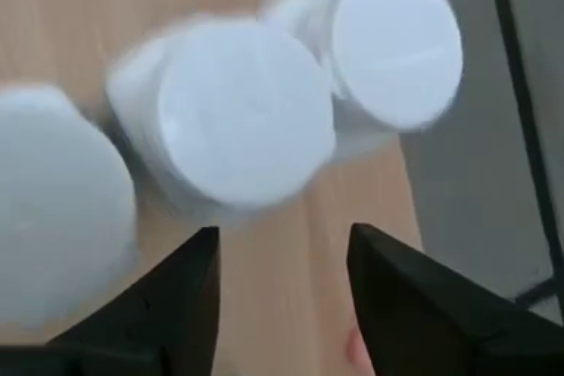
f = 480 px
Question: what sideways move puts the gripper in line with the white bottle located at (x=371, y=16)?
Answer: Estimate: 0.020 meters right.

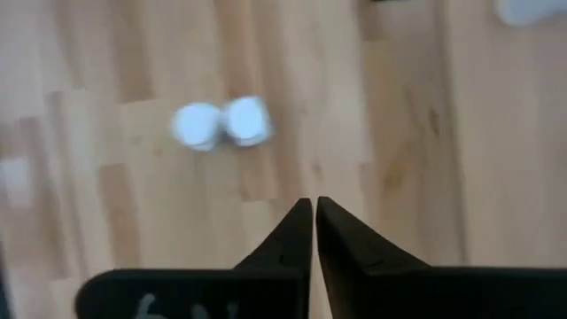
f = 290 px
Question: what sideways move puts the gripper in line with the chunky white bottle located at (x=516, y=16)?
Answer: Estimate: 0.151 meters right.

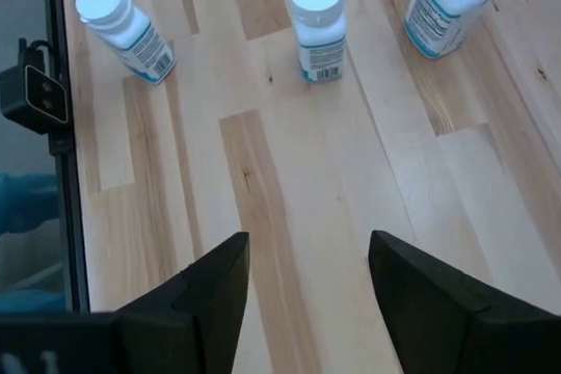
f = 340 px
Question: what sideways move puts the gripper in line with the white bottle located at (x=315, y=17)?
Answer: Estimate: 0.014 meters right.

